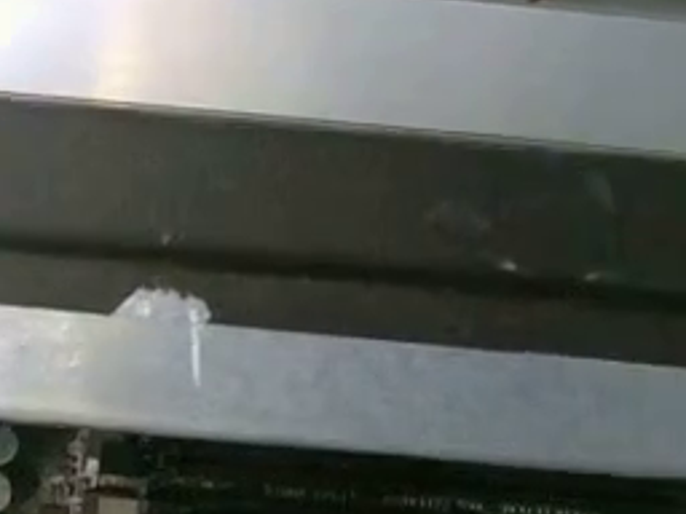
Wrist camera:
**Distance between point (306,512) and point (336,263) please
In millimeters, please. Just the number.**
153

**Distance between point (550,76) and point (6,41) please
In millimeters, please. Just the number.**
125

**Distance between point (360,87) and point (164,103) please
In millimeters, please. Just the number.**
45

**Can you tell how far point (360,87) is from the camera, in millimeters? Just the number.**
246

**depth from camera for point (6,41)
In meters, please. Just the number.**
0.249

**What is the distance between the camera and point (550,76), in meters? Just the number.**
0.245

